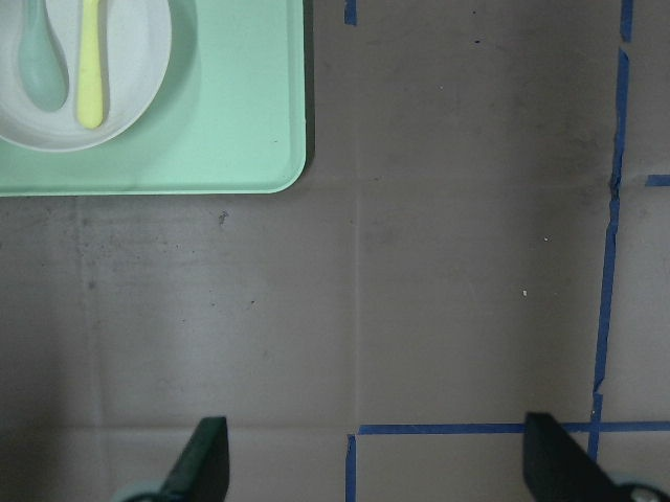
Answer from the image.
1. can u tell if the spoon seen at 43,70 is left or right of gripper
Left
2. how far to strafe and how far to raise or lower to aim at the plate seen at 136,36
Left by 0.183 m, up by 0.213 m
3. how far in front of the tool tip is the plate seen at 136,36, along the approach
0.270 m
4. Moving forward 0.2 m along where it's aimed, does the hand stay short of the spoon seen at 43,70? Reply YES or NO.
YES
